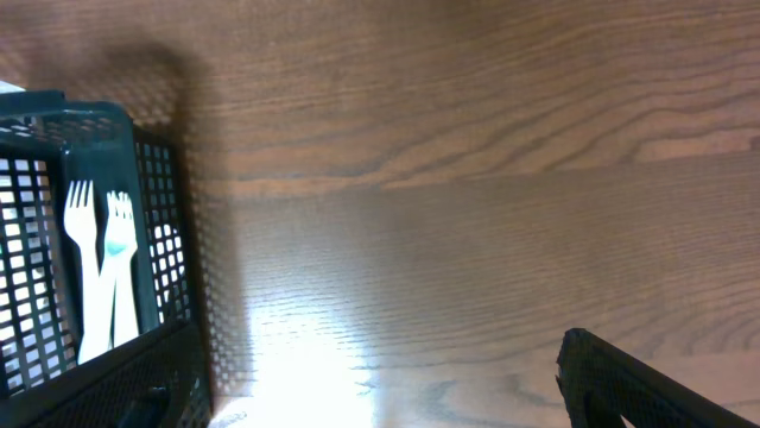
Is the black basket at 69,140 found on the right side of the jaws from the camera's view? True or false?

False.

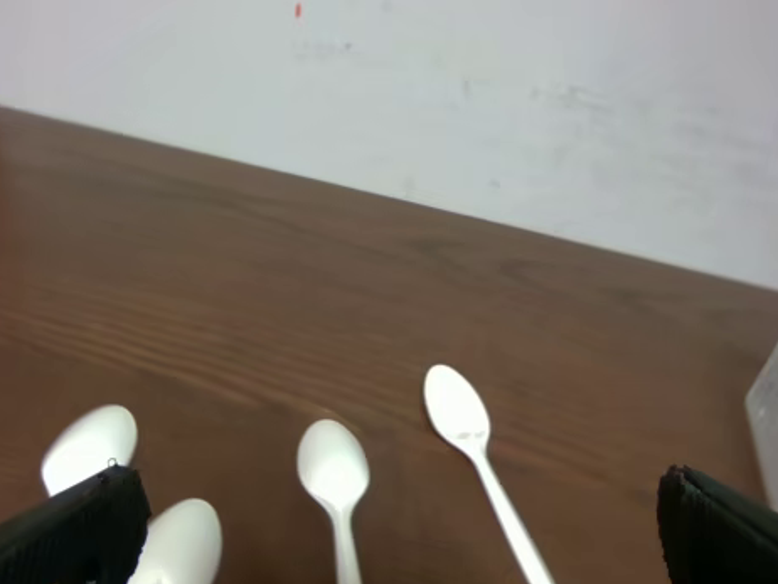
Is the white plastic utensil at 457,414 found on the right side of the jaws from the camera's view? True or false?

True.

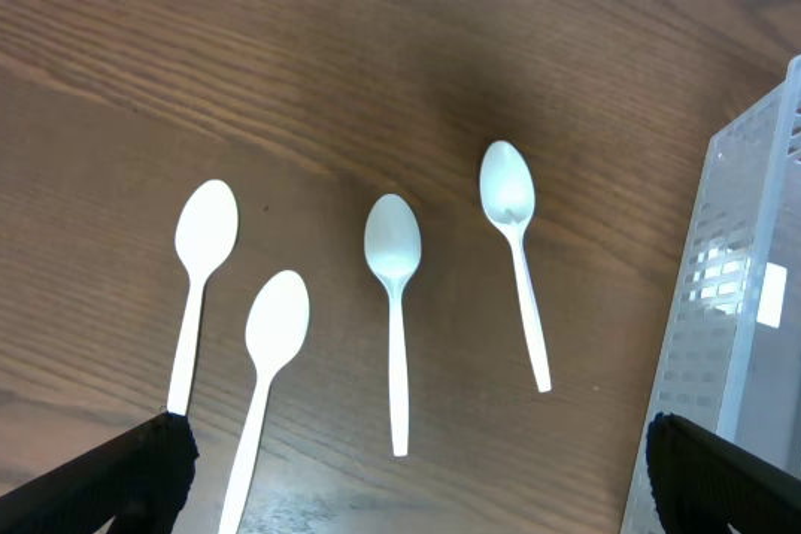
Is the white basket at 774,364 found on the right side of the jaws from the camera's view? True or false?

True.

